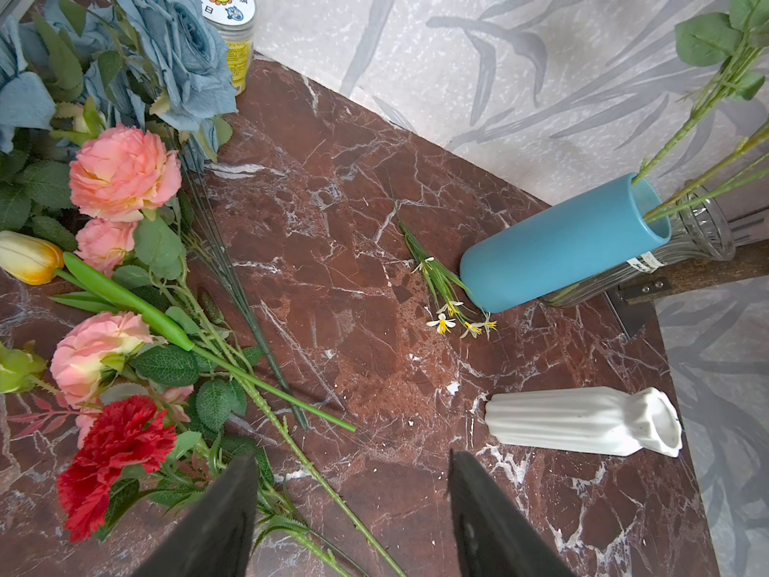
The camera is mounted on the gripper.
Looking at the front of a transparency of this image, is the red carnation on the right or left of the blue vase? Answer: Left.
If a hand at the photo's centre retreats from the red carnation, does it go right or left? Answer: Right.
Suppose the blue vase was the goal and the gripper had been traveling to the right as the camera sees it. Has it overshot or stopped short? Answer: Stopped short.
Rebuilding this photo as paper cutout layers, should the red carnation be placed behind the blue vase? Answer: No.
